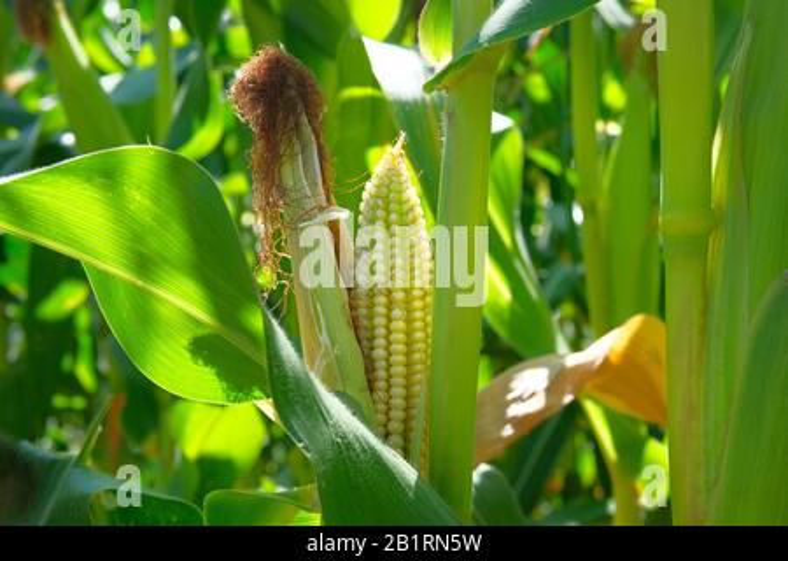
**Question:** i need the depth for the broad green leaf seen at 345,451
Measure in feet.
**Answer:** Roughly 3.6 feet.

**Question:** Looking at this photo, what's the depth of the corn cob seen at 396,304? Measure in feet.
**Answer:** That's 4.1 feet.

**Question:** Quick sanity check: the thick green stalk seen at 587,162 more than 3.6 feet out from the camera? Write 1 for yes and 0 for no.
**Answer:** 1

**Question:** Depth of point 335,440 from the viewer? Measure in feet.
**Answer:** That's 3.6 feet.

